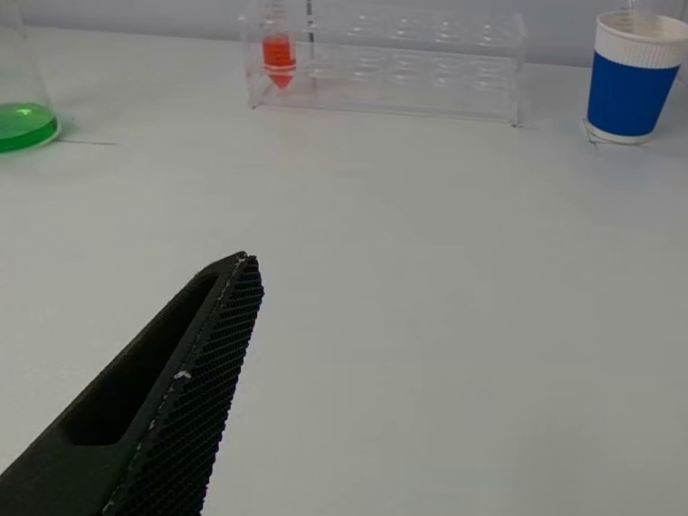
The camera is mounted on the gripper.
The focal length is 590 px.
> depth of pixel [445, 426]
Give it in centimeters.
It's about 25.3 cm away.
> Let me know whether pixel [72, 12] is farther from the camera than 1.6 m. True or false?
False
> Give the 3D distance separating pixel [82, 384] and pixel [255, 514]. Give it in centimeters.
About 11.1 cm apart.
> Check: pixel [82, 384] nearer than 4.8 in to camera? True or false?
False
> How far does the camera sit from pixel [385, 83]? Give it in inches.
22.2 in, roughly.
